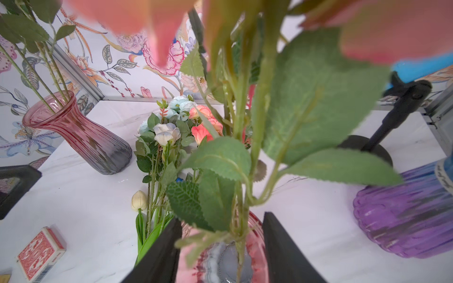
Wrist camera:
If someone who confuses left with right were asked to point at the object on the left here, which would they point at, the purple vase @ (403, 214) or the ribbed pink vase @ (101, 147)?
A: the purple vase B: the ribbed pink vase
A
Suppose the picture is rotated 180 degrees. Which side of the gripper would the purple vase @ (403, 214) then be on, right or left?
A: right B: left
B
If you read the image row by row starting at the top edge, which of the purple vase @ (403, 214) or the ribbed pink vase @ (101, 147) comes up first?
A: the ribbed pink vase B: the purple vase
A
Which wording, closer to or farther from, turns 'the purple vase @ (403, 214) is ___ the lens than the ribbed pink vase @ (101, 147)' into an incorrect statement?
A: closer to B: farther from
B
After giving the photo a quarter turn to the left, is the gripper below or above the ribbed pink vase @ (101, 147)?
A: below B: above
B
